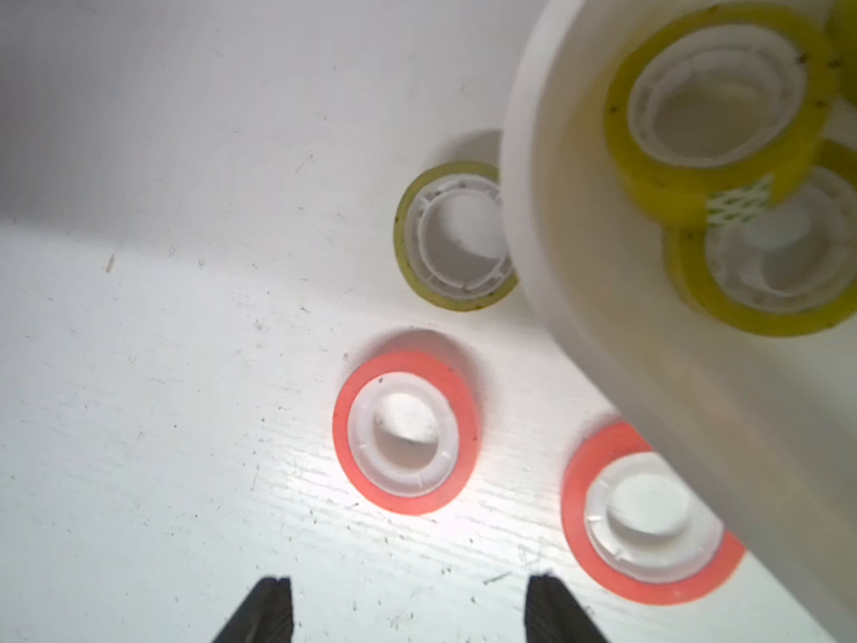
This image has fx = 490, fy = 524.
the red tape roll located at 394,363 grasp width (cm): 5
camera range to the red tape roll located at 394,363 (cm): 17
